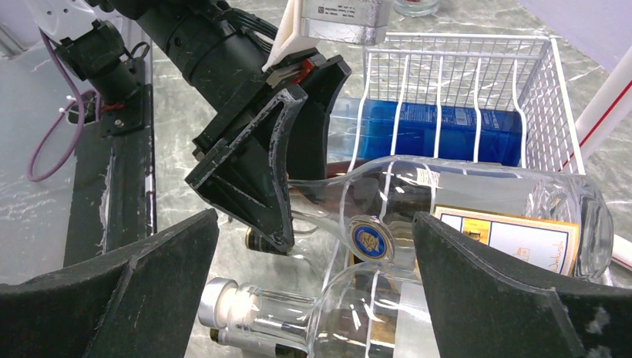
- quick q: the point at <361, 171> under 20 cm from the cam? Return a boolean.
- False
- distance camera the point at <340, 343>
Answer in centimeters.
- Around 18.4 cm.
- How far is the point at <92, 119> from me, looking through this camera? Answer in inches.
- Maybe 23.1 in.
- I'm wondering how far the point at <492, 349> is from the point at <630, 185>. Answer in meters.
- Around 0.469 m.
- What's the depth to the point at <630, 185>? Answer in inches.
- Roughly 15.4 in.
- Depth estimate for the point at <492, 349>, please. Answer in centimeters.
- It's roughly 7.5 cm from the lens.
